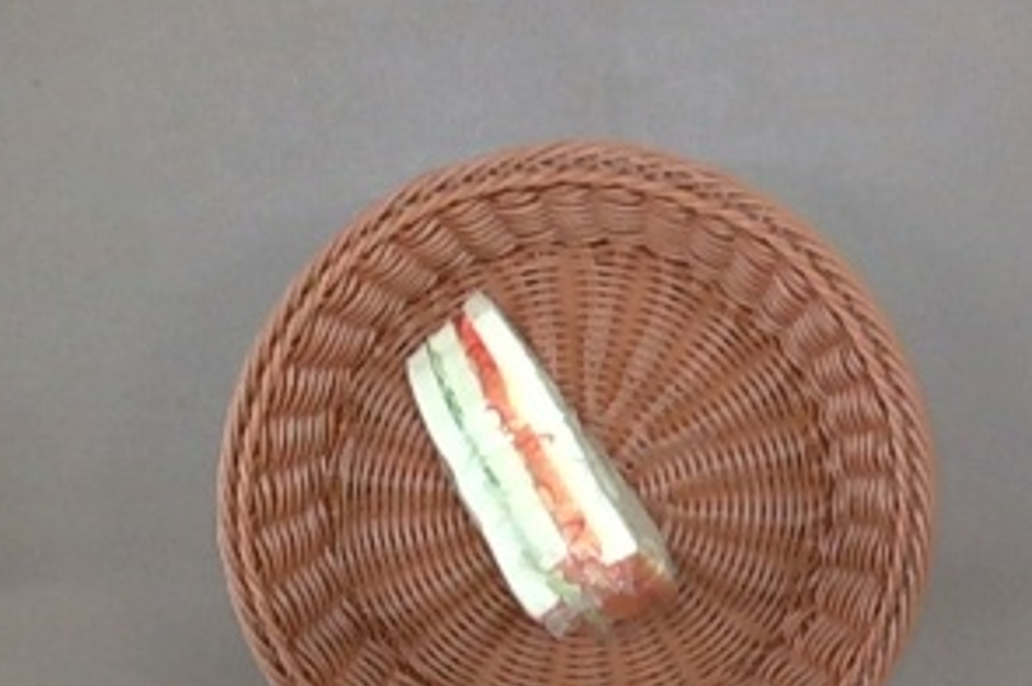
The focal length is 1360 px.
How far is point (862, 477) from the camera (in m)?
0.58
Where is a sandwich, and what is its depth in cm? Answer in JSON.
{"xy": [536, 474], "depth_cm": 50.7}
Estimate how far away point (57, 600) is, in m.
0.61
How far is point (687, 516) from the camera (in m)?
0.60
